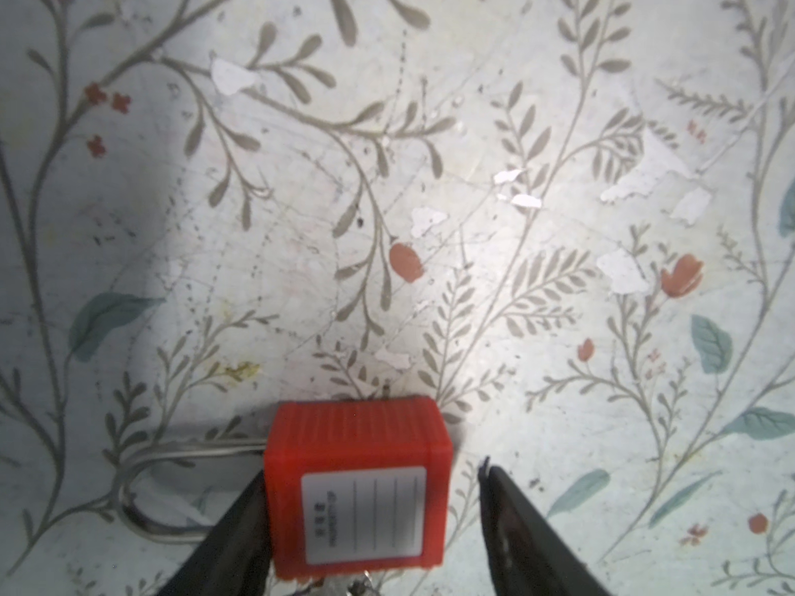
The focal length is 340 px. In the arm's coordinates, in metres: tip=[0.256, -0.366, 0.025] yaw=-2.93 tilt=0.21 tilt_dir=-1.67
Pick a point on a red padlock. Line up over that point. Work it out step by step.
Red padlock: at (355, 440)
Going straight down, the gripper lands at: (376, 490)
Offset right in the image ≈ -0.005 m
Offset up in the image ≈ 0.019 m
Image right, in the arm's axes = (cos(yaw), sin(yaw)) = (cos(-2.93), sin(-2.93)) = (-0.978, -0.210)
Image up, in the arm's axes = (-sin(yaw), cos(yaw)) = (0.210, -0.978)
Move = offset right × image right + offset up × image up = -0.005 × (-0.978, -0.210) + 0.019 × (0.210, -0.978) = (0.009, -0.018) m
Goal = tip + move = (0.256, -0.366) + (0.009, -0.018) = (0.265, -0.384) m
Length of the move = √(0.009² + (-0.018)²) = 0.02012 m
Lined up to begin with (within 0.02 m)? 0.02012 ≥ 0.02, so no
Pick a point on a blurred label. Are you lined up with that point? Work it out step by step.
Blurred label: at (364, 514)
Going straight down, the gripper lands at: (376, 490)
Offset right in the image ≈ -0.003 m
Offset up in the image ≈ 0.003 m
Image right, in the arm's axes = (cos(yaw), sin(yaw)) = (cos(-2.93), sin(-2.93)) = (-0.978, -0.210)
Image up, in the arm's axes = (-sin(yaw), cos(yaw)) = (0.210, -0.978)
Move = offset right × image right + offset up × image up = -0.003 × (-0.978, -0.210) + 0.003 × (0.210, -0.978) = (0.004, -0.002) m
Goal = tip + move = (0.256, -0.366) + (0.004, -0.002) = (0.260, -0.368) m
Length of the move = √(0.004² + (-0.002)²) = 0.004 m
Lined up (within 0.02 m)? 0.004 < 0.02, so yes
